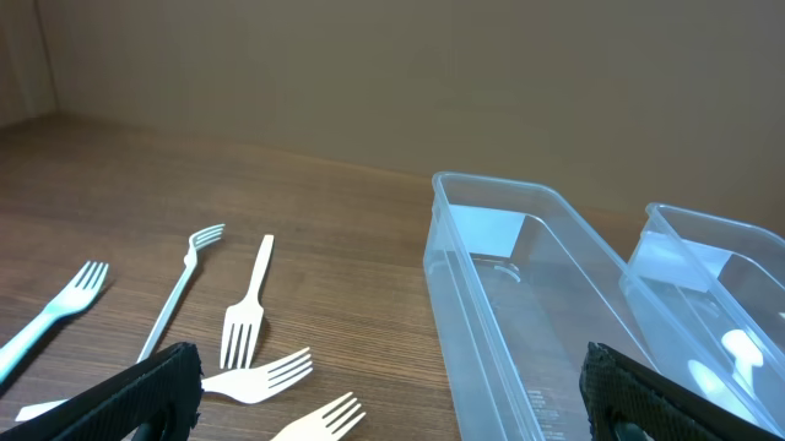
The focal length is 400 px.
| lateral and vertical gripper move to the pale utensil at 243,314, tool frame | 11.9 centimeters left, 13.3 centimeters down. |
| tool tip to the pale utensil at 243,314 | 25.3 centimeters. |
